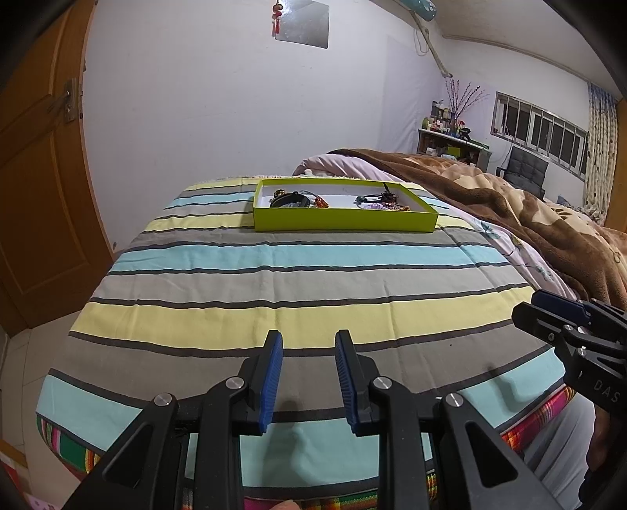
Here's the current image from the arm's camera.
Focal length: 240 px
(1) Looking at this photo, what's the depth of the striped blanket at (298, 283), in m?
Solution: 0.237 metres
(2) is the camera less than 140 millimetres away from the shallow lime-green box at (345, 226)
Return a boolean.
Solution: false
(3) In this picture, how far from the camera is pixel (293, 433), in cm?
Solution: 12.2 centimetres
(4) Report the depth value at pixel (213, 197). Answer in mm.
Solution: 421 millimetres
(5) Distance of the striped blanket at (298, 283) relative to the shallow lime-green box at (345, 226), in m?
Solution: 0.131 metres
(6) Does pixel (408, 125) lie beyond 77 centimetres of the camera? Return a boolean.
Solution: true
